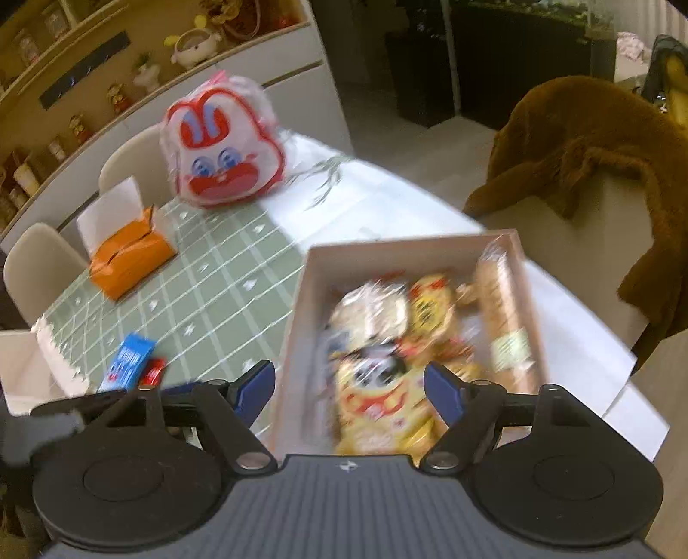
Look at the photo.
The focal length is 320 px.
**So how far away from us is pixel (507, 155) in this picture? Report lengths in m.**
Around 0.543 m.

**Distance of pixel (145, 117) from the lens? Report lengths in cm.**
Around 89.2 cm.

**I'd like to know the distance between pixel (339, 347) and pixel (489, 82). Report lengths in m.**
Around 2.048 m.

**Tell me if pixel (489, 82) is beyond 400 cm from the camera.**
No.

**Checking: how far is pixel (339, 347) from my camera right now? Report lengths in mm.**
Around 282 mm.

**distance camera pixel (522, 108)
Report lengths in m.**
Around 0.462 m.

